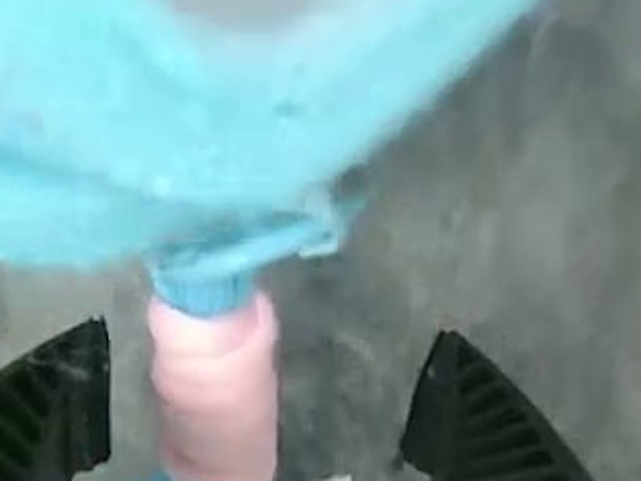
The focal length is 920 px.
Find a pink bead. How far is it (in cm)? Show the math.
Location: (211, 363)
Edges: (159, 402), (278, 395)
Apparent span = √((278 − 159)² + (402 − 395)²) = 119 px
Physical span ≈ 1.6 cm
Distance = focal length × physical span / apparent span = 920 × 1.6 / 119 = 12.4 cm
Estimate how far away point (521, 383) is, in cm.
15.8
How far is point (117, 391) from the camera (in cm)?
15.2
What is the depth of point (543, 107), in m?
0.158
